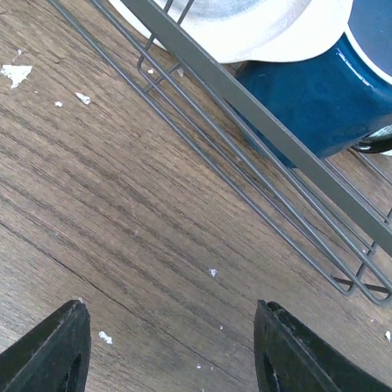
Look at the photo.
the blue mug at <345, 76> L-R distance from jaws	Right 8 centimeters
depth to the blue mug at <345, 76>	16 centimeters
